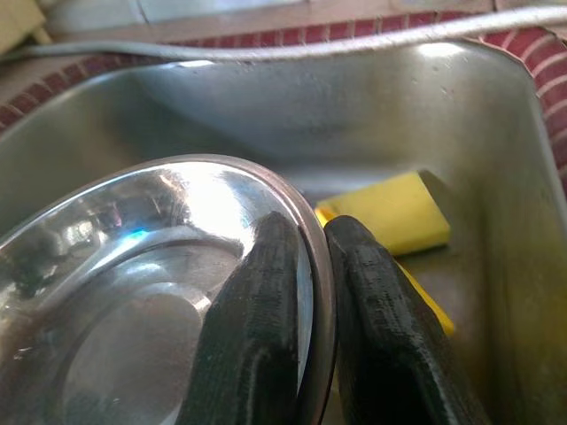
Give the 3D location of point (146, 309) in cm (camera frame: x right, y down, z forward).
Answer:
(-5.6, 4.2, 14.7)

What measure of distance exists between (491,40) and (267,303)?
0.713 feet

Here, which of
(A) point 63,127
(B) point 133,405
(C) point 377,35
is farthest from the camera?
(A) point 63,127

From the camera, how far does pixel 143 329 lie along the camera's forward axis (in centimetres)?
14.0

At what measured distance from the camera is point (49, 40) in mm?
394

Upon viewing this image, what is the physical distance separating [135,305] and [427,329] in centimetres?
12.7

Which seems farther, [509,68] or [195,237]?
[509,68]

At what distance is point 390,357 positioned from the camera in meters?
0.057

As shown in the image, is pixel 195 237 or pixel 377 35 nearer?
pixel 195 237

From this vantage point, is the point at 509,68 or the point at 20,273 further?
the point at 509,68

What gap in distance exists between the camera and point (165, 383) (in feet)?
0.394

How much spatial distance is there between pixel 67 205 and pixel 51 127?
0.227 m

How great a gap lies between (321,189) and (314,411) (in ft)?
0.927

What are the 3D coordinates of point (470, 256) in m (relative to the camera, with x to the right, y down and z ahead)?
(0.131, 0.033, 0.249)

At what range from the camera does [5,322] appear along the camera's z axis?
0.487 feet

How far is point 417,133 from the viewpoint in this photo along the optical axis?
0.892 ft

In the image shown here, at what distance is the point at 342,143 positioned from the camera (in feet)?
1.011

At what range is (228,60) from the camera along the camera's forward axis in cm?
28.0

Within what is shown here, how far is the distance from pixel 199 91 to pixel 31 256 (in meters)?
0.206

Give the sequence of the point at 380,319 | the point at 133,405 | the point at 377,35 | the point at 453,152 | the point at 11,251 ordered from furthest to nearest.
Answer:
the point at 453,152
the point at 377,35
the point at 11,251
the point at 133,405
the point at 380,319

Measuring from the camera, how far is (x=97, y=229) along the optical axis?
0.541 feet

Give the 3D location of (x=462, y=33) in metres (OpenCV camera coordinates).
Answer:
(0.106, -0.103, 0.209)

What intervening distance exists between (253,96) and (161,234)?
17.4 centimetres
